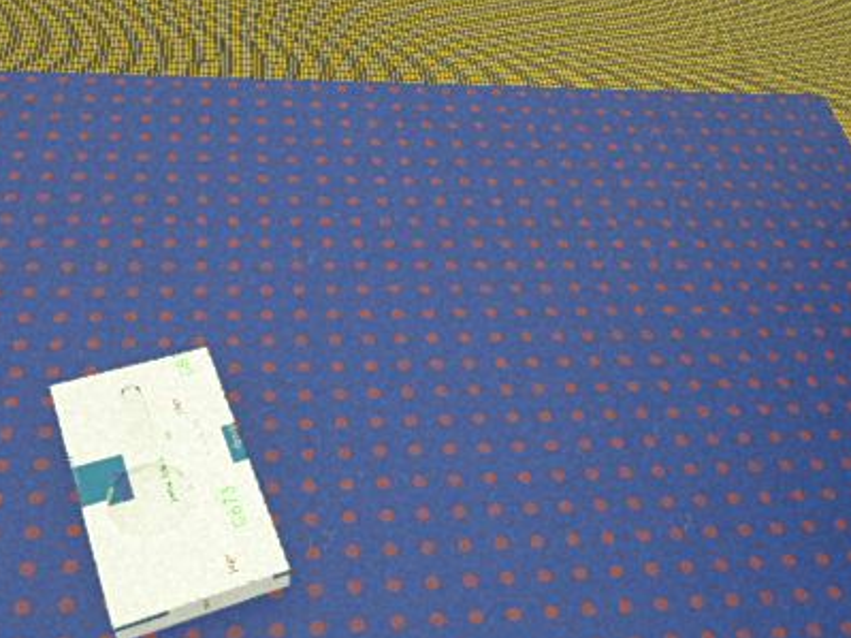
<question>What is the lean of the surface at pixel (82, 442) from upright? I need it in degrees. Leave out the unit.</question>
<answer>90</answer>
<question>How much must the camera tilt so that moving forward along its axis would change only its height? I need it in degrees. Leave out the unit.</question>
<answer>40</answer>
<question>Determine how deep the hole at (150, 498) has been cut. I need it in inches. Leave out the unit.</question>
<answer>0.2</answer>
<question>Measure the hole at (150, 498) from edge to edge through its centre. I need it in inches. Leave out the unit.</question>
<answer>1.3</answer>
